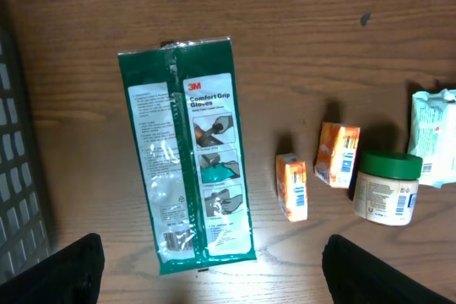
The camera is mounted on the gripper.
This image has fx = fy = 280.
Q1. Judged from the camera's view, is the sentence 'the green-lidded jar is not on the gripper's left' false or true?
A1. true

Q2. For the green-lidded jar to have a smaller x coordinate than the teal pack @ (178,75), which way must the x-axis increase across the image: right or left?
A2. left

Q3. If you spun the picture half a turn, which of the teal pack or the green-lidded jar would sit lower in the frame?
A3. the teal pack

